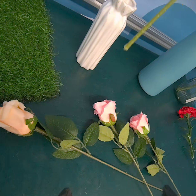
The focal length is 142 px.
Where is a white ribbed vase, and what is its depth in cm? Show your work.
Location: (106, 27)
Opposite edges: (93, 21), (118, 36)
Apparent span = √((118 − 93)² + (36 − 21)²) = 29 px
Real span ≈ 5.5 cm
Distance = focal length × real span / apparent span = 142 × 5.5 / 29 = 26.9 cm
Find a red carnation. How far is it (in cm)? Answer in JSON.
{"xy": [187, 111], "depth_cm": 53.4}
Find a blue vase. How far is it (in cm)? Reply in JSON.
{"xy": [175, 62], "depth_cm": 38.7}
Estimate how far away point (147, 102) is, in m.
0.470
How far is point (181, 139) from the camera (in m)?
0.516
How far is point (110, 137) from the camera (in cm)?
32.8
